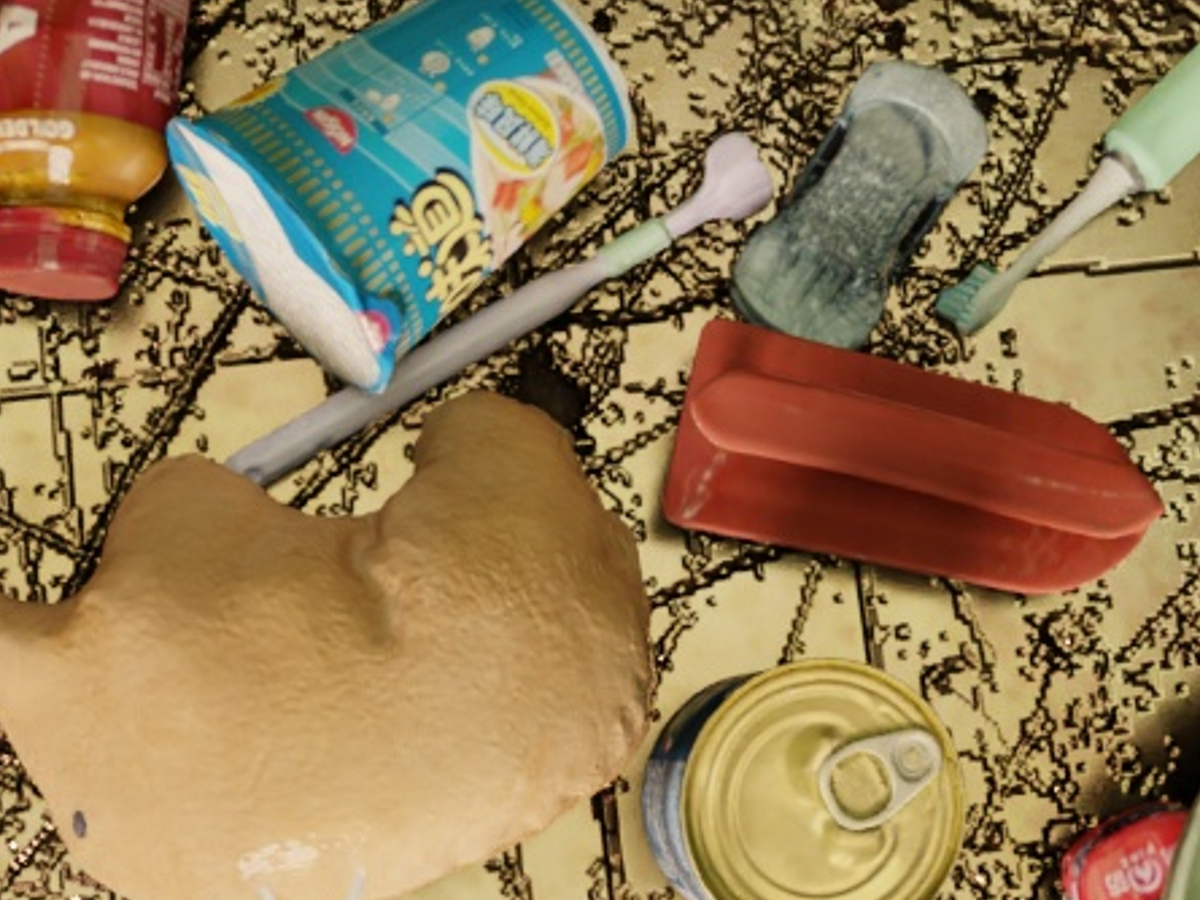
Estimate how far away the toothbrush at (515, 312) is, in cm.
75.5
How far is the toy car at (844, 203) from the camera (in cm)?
77.7
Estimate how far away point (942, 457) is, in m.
0.71
